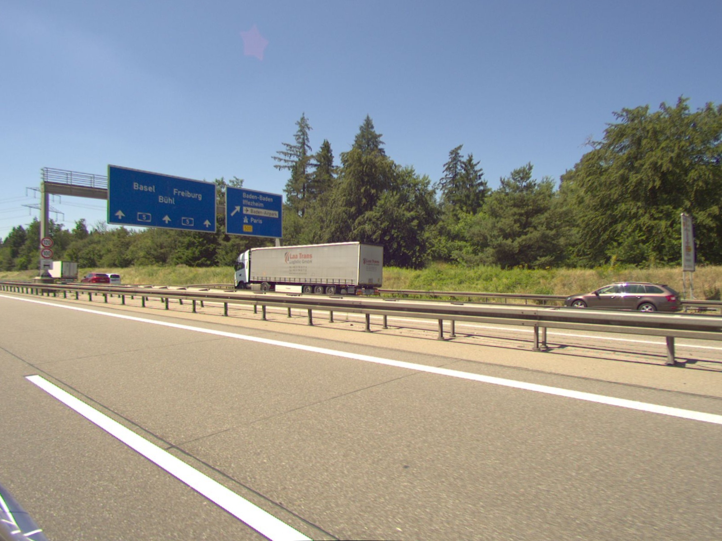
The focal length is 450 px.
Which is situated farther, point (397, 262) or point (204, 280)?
point (204, 280)

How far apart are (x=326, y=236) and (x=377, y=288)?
31665 mm

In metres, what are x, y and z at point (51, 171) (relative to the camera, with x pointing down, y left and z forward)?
(-6.91, 22.23, 31.89)

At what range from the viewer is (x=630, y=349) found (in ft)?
27.3

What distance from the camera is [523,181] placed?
129ft

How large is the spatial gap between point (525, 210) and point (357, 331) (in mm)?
30950

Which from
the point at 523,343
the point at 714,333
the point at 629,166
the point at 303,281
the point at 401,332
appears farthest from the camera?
the point at 629,166

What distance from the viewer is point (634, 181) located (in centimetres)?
3575

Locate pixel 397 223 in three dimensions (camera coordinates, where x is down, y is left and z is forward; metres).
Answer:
(-5.68, -4.52, 56.50)

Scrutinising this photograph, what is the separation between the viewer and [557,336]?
1058cm

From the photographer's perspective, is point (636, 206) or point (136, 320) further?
point (636, 206)

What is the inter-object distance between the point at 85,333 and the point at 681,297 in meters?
20.9

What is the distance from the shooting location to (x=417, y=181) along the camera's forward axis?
61899mm

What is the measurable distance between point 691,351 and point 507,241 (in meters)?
29.0

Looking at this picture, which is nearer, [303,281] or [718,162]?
[303,281]

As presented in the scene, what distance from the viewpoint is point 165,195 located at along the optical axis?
1495 inches

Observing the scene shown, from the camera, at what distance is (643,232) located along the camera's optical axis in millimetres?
35794

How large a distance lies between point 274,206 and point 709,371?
142 ft

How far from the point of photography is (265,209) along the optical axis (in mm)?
45708

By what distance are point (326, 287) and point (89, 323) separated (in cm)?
2169

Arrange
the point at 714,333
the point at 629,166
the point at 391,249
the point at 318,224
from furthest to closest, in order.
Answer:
1. the point at 318,224
2. the point at 629,166
3. the point at 391,249
4. the point at 714,333

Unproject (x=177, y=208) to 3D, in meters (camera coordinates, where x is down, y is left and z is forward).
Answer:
(-5.22, 15.91, 38.78)

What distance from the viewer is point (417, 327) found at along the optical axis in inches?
456
